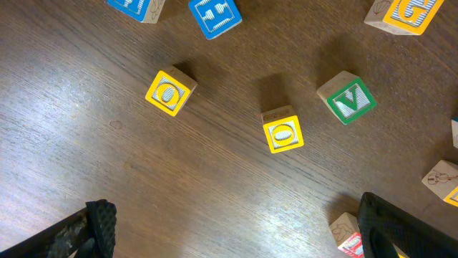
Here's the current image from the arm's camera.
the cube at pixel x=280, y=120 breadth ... 3 centimetres
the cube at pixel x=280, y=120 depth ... 20 centimetres
